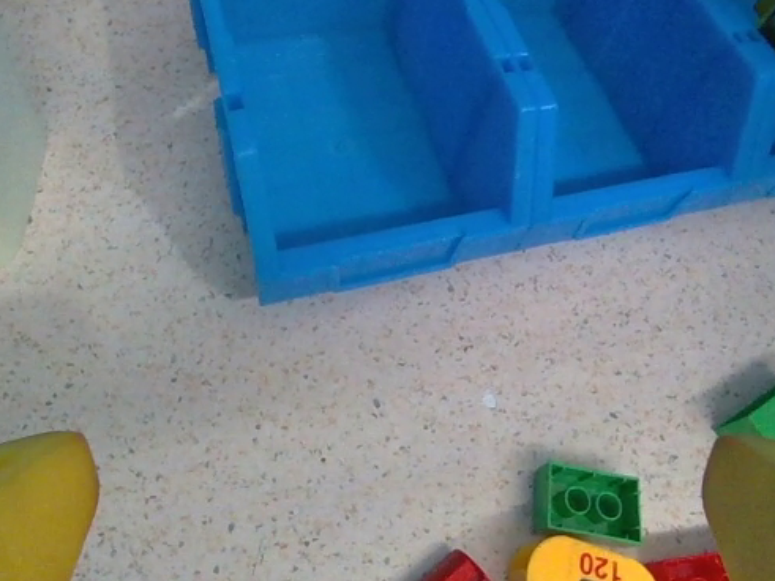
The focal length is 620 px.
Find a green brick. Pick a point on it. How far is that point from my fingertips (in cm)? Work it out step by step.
Where the fingertips would meet: at (396, 468), depth ≈ 9.3 cm
Green brick: at (589, 501), depth ≈ 30.3 cm
Ahead = object depth − fingertip depth = 30.3 − 9.3 = 21.0 cm
Right of the fingertips ≈ 9.9 cm
Down from the fingertips ≈ 9.4 cm
Straight-line distance = √(ahead² + right² + down²) = √(21.0² + 9.9² + 9.4²) = 25.0 cm
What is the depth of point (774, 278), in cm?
41.3
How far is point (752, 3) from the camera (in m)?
0.514
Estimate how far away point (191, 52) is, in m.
0.450
